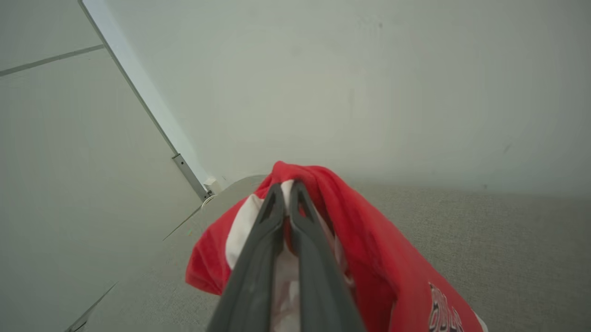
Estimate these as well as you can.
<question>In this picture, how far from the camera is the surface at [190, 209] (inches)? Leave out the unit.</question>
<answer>43.4</answer>
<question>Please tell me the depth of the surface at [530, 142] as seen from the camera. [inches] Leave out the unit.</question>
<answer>13.4</answer>
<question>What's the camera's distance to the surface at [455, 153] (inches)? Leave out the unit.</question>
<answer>16.4</answer>
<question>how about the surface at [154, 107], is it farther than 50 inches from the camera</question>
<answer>No.</answer>
